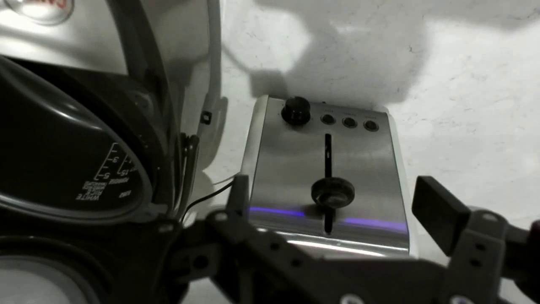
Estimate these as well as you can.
**Question:** 5cm wide hole, the black dial at <295, 113> pass or not
**Answer:** Yes.

**Question:** How far is the black dial at <295, 113> from where the picture was taken? Tell me briefly.
**Answer:** Its depth is about 30.0cm.

